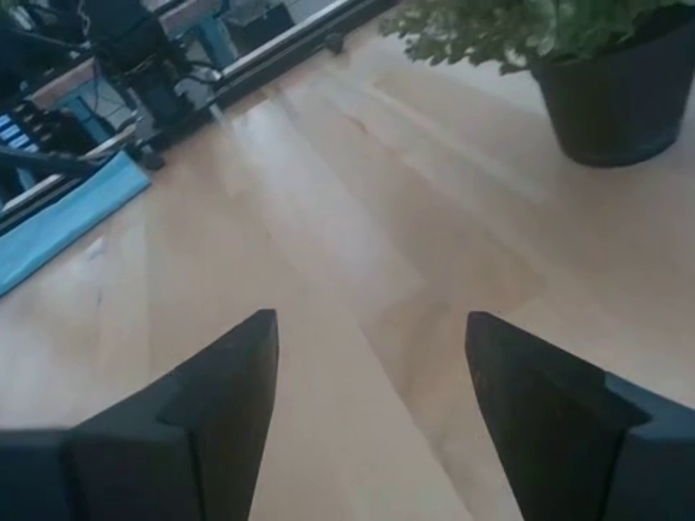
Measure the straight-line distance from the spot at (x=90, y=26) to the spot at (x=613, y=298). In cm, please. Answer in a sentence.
The spot at (x=613, y=298) lies at a distance from the spot at (x=90, y=26) of about 61.3 centimeters.
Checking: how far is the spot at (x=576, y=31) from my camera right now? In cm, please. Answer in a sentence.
The picture puts the spot at (x=576, y=31) at a depth of 18.8 centimeters.
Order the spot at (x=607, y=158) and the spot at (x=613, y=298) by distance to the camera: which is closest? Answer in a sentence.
Checking the spot at (x=607, y=158) against the spot at (x=613, y=298), the one with less depth is the spot at (x=613, y=298).
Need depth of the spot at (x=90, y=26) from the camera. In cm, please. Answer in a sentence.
The spot at (x=90, y=26) has a depth from the camera of 54.0 centimeters.
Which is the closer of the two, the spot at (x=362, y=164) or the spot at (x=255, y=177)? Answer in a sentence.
Comparing how far the spot at (x=362, y=164) and the spot at (x=255, y=177) are from the camera, the nearer is the spot at (x=362, y=164).
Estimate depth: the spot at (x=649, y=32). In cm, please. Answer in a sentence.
In this image, the depth of the spot at (x=649, y=32) is roughly 20.9 centimeters.
